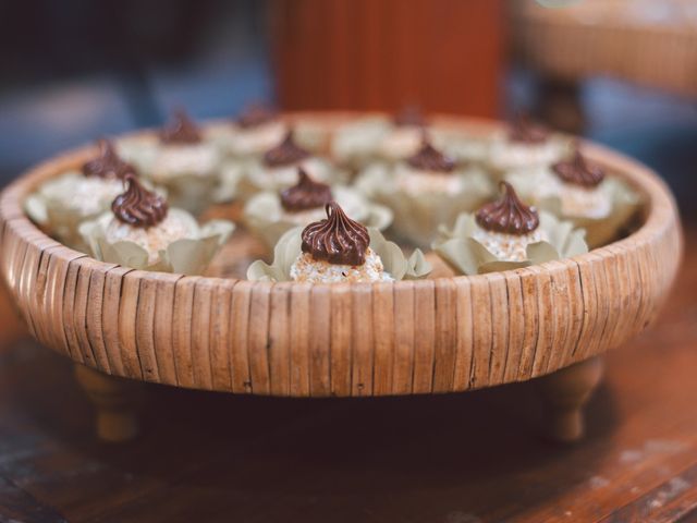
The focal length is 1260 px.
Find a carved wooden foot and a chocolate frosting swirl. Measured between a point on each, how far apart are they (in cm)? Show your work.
Carved wooden foot: at (570, 398), depth ≈ 51.0 cm
Chocolate frosting swirl: at (337, 238), depth ≈ 47.0 cm
Difference across the image ≈ 11.4 cm
Depth difference = 51.0 − 47.0 = 4.0 cm
Distance = √(difference across the image² + depth difference²) = √(11.4² + 4.0²) = 12.1 cm
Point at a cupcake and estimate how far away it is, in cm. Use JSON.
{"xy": [337, 254], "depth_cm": 46.7}
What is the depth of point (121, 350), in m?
0.455
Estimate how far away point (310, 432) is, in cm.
53.0
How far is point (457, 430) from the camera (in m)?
0.529
